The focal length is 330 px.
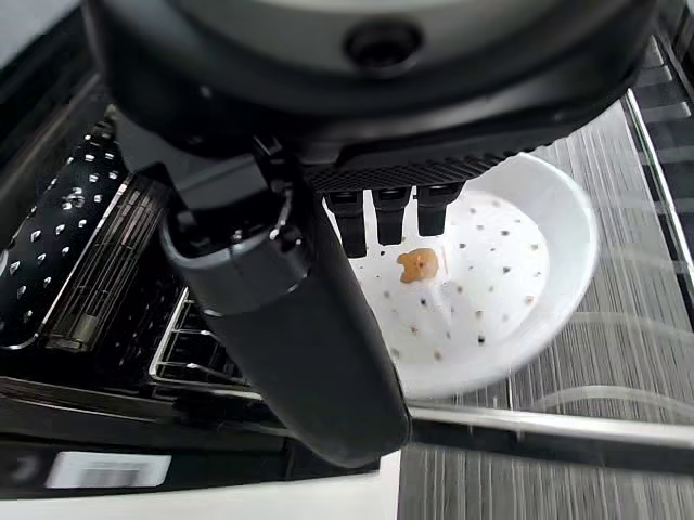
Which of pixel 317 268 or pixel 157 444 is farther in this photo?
pixel 157 444

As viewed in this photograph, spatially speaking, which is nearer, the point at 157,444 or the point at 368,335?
the point at 368,335

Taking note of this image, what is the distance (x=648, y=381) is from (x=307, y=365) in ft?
0.739

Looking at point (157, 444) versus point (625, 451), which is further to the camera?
point (157, 444)

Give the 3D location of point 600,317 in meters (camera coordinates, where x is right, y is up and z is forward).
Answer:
(0.167, -0.030, 0.213)

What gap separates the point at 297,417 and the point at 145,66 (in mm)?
76

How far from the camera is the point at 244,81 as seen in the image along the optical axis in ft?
0.139

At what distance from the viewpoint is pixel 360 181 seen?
0.072 metres

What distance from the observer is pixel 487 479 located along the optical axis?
156 mm

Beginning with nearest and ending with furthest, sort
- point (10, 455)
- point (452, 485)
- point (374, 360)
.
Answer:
1. point (374, 360)
2. point (10, 455)
3. point (452, 485)

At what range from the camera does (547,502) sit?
5.68 inches

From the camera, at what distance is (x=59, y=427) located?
0.462 feet

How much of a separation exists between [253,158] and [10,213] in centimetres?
14.3

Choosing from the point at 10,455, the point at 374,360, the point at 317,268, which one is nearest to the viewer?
the point at 317,268

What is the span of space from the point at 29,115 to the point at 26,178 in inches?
1.10

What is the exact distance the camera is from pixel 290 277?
0.188 feet

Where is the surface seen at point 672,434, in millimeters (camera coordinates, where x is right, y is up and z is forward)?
(138, -69, 134)

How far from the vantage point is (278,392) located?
74 mm

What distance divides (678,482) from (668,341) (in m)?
0.098

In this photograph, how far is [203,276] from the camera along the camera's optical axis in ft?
0.176

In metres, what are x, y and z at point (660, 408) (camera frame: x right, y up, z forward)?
(0.178, -0.077, 0.181)

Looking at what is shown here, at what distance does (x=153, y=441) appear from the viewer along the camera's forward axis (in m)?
0.176

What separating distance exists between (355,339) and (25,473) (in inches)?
6.06
